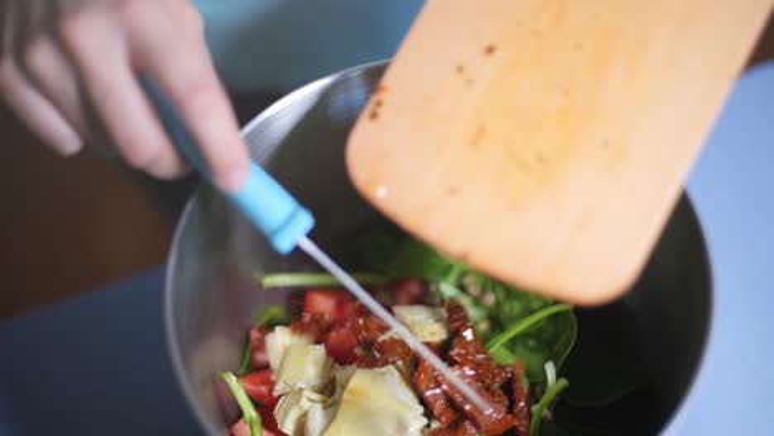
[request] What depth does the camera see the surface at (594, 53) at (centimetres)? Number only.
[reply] 42.6
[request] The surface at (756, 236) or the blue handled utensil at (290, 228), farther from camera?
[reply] surface at (756, 236)
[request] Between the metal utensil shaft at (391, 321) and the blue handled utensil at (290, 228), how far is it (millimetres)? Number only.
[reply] 64
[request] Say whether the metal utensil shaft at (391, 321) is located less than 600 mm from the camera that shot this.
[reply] Yes.
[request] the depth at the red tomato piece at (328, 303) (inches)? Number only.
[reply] 19.7
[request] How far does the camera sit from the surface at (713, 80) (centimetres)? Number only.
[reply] 42.1
